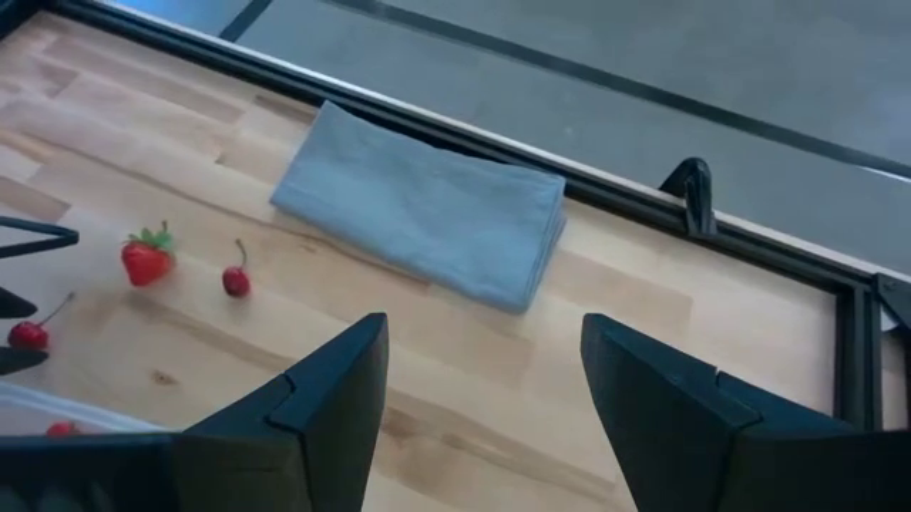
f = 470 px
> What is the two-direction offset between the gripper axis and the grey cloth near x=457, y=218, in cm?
left 0.7 cm, then down 5.8 cm
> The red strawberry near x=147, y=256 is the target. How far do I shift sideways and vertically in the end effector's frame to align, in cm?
left 24.8 cm, then down 7.2 cm
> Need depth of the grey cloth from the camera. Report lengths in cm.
40.8 cm
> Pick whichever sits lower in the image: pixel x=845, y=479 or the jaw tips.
pixel x=845, y=479
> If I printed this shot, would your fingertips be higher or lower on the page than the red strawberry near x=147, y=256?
lower
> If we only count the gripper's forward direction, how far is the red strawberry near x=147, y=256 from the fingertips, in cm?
23.8 cm
